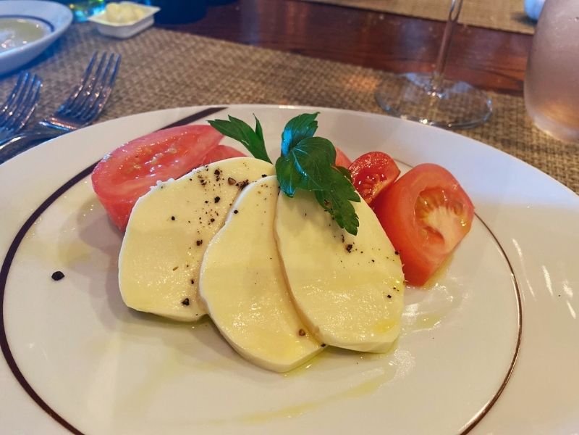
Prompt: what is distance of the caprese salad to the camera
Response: Around 256 mm

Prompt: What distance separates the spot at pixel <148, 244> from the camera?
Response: Around 259 mm

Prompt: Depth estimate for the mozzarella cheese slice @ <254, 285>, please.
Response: Around 253 mm

